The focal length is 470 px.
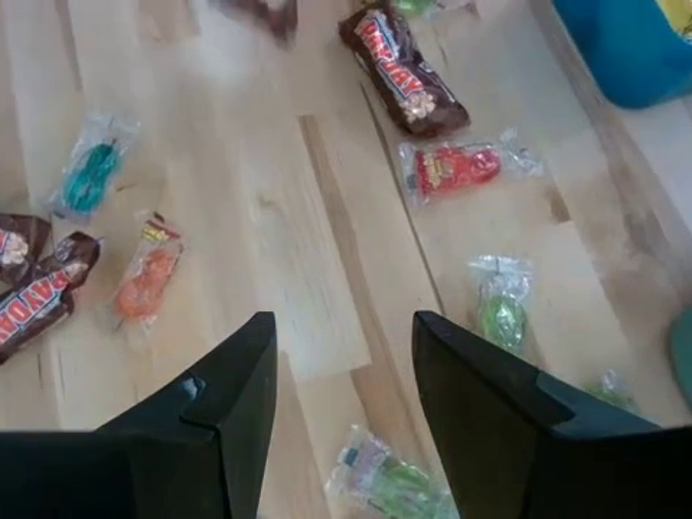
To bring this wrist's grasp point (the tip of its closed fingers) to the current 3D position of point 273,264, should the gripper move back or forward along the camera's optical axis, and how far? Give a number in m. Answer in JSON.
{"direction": "forward", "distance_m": 0.159}

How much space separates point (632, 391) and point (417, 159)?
0.548 feet

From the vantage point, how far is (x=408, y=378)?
0.832ft

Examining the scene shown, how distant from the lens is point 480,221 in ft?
0.90

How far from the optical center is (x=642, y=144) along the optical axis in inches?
11.11

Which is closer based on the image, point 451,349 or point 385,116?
point 451,349

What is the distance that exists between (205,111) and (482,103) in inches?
6.75

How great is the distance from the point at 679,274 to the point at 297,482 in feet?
0.76

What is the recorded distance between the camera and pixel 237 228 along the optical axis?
274 mm

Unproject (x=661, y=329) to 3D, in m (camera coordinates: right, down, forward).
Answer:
(0.165, 0.037, 0.258)

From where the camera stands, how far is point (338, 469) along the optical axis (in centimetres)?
24.3

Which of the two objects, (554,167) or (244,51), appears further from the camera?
(244,51)

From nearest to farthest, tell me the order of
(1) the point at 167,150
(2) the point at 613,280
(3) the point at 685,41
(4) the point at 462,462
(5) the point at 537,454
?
(5) the point at 537,454 < (4) the point at 462,462 < (3) the point at 685,41 < (2) the point at 613,280 < (1) the point at 167,150

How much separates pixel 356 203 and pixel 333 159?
3.2cm

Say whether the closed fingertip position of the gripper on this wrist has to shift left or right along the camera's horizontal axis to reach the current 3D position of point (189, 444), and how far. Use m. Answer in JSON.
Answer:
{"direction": "left", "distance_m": 0.018}

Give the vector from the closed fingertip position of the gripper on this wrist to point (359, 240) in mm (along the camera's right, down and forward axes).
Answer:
(5, -29, 161)

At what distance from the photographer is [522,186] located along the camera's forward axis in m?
0.28

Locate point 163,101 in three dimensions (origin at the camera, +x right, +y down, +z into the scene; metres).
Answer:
(-0.118, -0.102, 0.294)

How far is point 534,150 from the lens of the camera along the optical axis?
0.28 metres

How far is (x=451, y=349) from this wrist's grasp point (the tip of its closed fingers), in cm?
2.8

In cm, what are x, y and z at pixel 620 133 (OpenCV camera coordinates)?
(16.0, -7.4, 28.4)

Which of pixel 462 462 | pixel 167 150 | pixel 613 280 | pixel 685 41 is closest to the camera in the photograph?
pixel 462 462

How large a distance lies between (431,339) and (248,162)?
0.22 meters

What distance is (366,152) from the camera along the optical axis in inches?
11.17

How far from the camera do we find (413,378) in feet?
0.83

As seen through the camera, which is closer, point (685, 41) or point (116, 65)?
point (685, 41)

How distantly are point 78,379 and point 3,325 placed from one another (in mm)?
49
